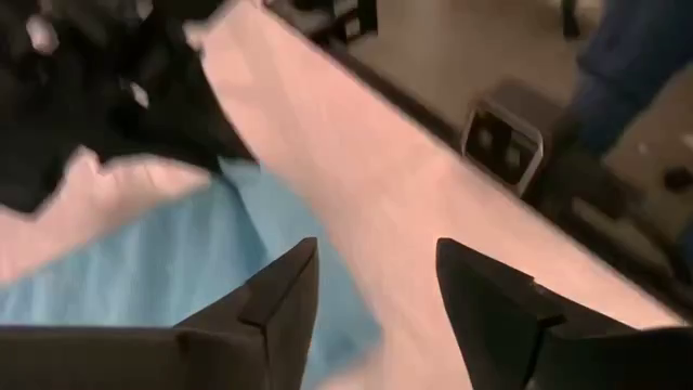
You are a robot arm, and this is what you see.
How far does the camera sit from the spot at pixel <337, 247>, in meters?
It's 0.193 m away.
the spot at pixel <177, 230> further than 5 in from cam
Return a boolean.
True
